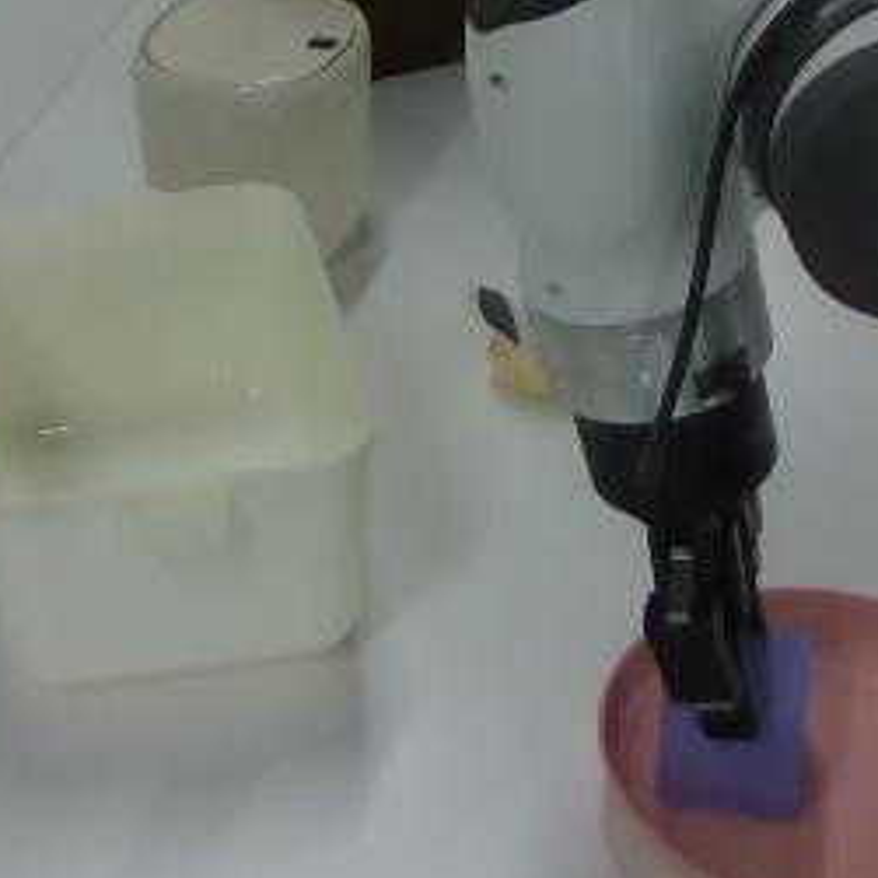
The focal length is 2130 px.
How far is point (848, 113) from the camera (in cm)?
65.9
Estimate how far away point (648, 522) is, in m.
0.829
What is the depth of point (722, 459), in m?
0.807
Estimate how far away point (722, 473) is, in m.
0.811
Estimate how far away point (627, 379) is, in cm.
77.9
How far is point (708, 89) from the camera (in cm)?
73.3
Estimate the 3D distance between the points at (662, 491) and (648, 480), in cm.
0.7
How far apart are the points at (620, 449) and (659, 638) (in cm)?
7.6
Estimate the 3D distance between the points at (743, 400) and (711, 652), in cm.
9.9
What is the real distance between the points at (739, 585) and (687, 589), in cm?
3.5
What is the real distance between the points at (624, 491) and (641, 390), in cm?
6.1
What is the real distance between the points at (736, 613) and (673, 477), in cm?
8.0
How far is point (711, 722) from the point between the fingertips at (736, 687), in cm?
4.3
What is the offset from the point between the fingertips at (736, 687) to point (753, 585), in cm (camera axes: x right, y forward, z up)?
0.7, -0.3, 4.4
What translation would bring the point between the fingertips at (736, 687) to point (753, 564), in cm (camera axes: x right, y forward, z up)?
0.5, -1.1, 5.4
